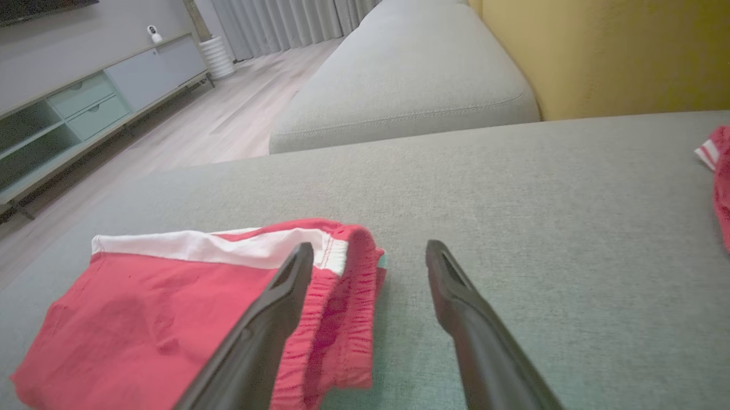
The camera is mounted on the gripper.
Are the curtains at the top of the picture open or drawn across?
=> Drawn across, as far as can be seen
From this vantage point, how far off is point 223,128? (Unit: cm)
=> Around 178.8 centimeters.
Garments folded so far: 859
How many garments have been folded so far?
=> So far, 859 garments have been folded.
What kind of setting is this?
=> It looks like a living room with a sofa.
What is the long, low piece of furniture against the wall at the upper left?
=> A low cabinet with drawers
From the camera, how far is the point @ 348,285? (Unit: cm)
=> Around 16.5 centimeters.
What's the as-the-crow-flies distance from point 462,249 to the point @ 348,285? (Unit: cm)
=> Around 9.4 centimeters.
